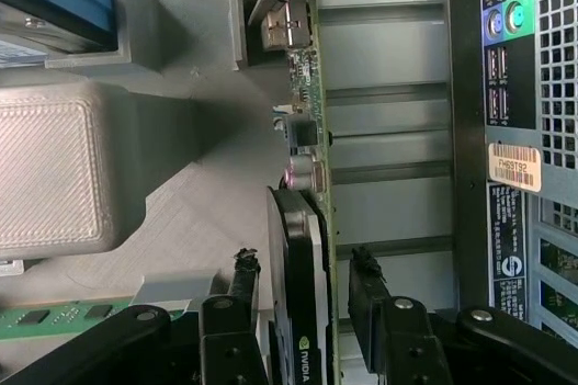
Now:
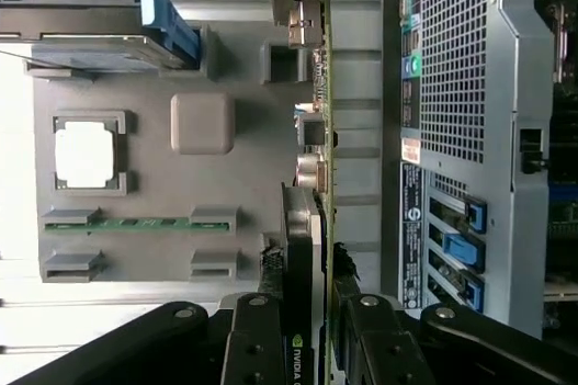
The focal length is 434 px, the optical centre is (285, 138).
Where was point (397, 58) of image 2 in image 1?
[474, 12]
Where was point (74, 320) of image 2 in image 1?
out of view
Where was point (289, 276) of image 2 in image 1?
on the gripper
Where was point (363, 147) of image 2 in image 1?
[415, 162]
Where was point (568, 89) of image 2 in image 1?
out of view
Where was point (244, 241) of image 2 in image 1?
hidden
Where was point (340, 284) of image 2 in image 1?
on the gripper
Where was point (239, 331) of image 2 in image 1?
on the gripper
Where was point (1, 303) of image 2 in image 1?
out of view
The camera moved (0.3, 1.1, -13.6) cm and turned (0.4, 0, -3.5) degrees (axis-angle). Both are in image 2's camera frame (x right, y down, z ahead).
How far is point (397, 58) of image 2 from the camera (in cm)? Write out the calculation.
Match in image 1: (474, 12)
Lens distortion: small
Corrected for the turn = (474, 12) rotated by (-0.4, 0, 3.5) degrees = (481, 27)
Parallax in x = 481 - 397 = 84 px
Pixels from centre = 481 - 285 = 196 px
Depth = (focal length * move right - pixels from centre * move ahead) / parallax = (434 * 0.3 - 196 * (-13.6)) / 84 = (130.2 - (-2665.6)) / 84 = 2795.8 / 84 = 33.3 cm
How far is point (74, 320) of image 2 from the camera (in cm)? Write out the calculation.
Match in image 1: out of view, so can't triangulate
Estimated depth: about 35.5 cm
